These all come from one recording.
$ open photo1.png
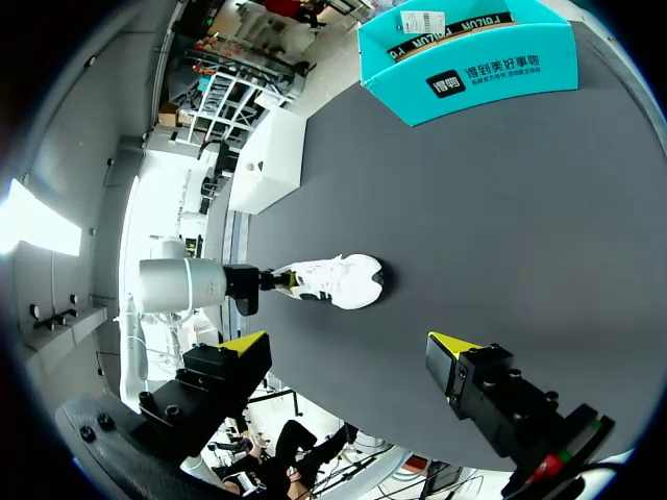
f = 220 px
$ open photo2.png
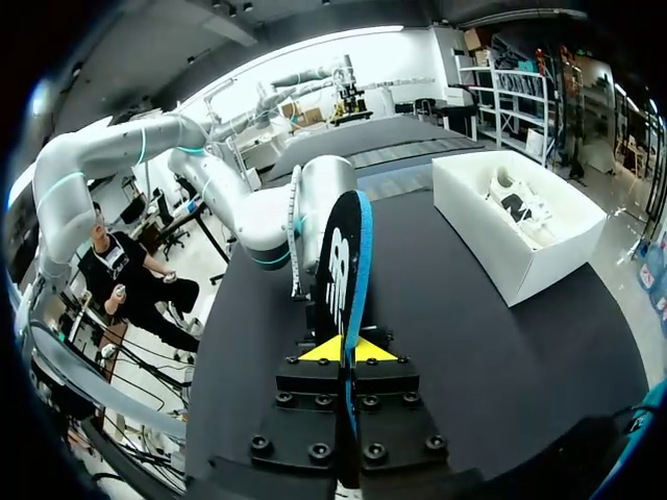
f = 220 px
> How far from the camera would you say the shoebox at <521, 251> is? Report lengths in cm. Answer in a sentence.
Seen from the camera, the shoebox at <521, 251> lies at a depth of 24.8 cm.
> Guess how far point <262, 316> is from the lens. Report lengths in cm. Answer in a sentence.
The estimated depth of point <262, 316> from the camera is 45.5 cm.
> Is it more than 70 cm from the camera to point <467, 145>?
Yes
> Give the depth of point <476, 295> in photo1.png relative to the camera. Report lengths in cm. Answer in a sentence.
Point <476, 295> in photo1.png is at a depth of 29.3 cm.
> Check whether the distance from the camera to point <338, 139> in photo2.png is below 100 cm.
No
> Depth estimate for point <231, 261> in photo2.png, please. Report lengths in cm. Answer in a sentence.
The camera is separated from point <231, 261> in photo2.png by 66.0 cm.
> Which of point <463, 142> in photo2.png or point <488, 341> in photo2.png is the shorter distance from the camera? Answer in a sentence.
In the depth comparison of point <463, 142> in photo2.png and point <488, 341> in photo2.png, the closer one is point <488, 341> in photo2.png.
